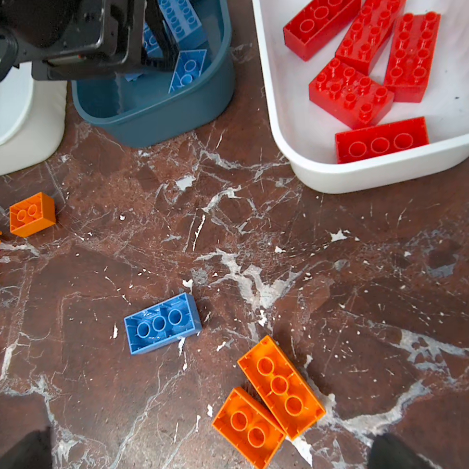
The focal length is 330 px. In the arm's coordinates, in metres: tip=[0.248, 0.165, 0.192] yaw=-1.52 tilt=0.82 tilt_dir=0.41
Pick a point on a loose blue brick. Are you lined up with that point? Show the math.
Loose blue brick: at (160, 323)
Going straight down, the gripper lands at: (279, 395)
Error right in the picture ≈ -0.102 m
Error up in the picture ≈ 0.055 m
Picture right, in the arm's axes = (cos(yaw), sin(yaw)) = (cos(-1.52), sin(-1.52)) = (0.051, -0.999)
Picture up, in the arm's axes = (-sin(yaw), cos(yaw)) = (0.999, 0.051)
Move = error right × picture right + error up × picture up = -0.102 × (0.051, -0.999) + 0.055 × (0.999, 0.051) = (0.050, 0.105) m
Goal = tip + move = (0.248, 0.165) + (0.050, 0.105) = (0.298, 0.270) m
Length of the move = √(0.050² + 0.105²) = 0.116 m
Lined up (within 0.02 m)? 0.116 ≥ 0.02, so no
